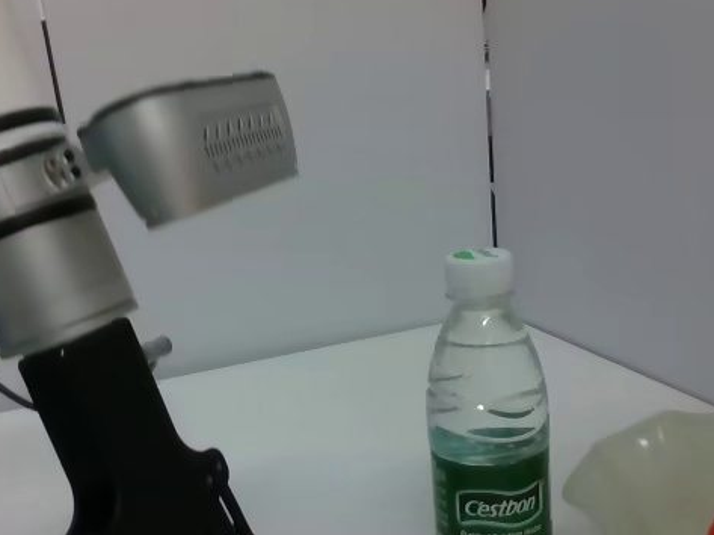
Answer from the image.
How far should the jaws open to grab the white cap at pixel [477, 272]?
3.1 cm
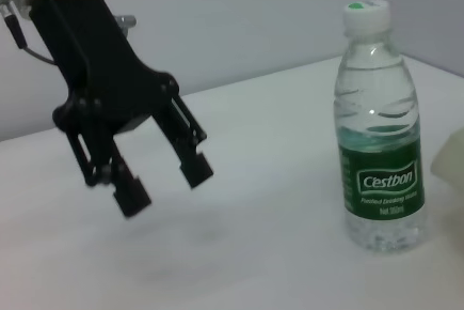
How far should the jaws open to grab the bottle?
5.8 cm
